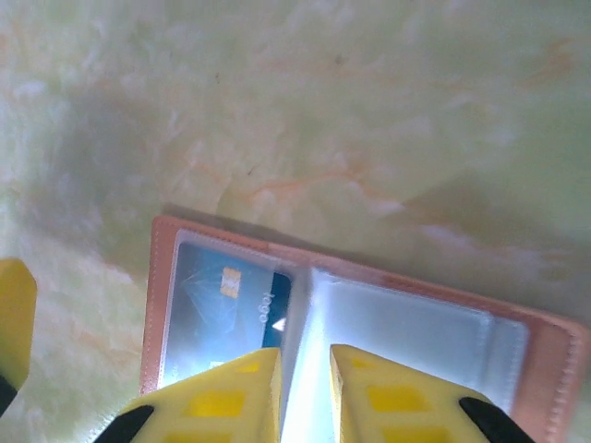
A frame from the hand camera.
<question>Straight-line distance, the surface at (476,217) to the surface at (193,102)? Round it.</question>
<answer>It comes to 0.12 m.</answer>
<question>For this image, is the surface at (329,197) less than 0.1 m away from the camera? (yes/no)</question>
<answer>no</answer>
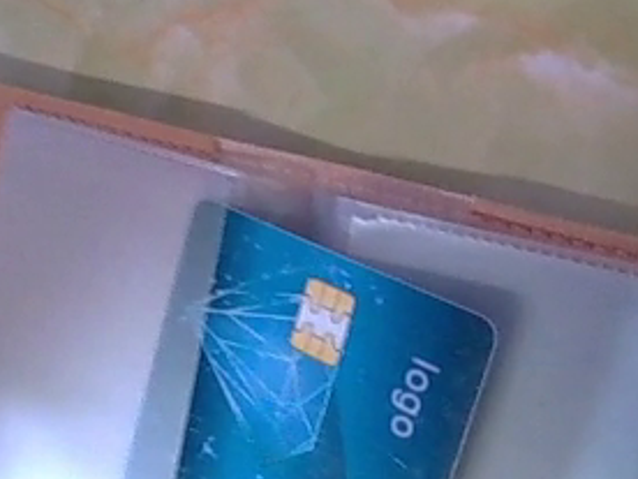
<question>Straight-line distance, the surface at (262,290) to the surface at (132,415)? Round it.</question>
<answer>It comes to 0.03 m.</answer>
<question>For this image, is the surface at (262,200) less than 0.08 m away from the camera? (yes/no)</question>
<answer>no</answer>
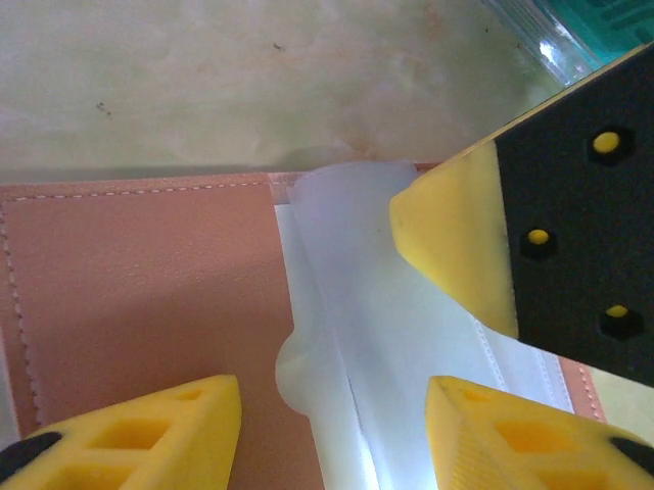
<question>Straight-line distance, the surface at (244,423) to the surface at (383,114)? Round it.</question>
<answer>It comes to 0.10 m.</answer>
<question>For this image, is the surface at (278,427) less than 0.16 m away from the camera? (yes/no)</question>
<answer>yes</answer>
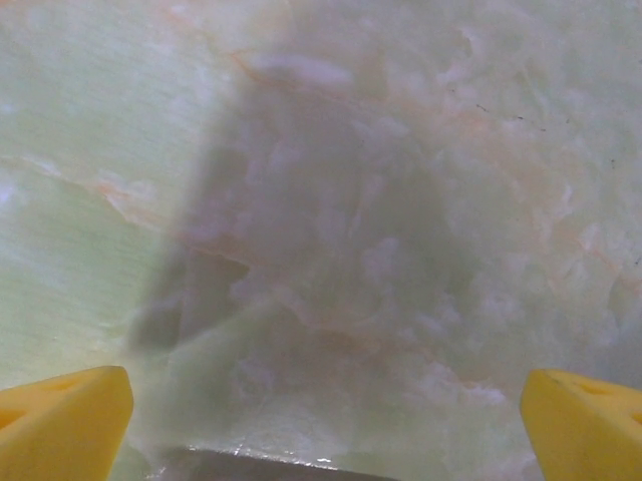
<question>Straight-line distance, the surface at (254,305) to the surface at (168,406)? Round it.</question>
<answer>It comes to 0.03 m.</answer>
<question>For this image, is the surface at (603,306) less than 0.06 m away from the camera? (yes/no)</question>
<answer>no</answer>
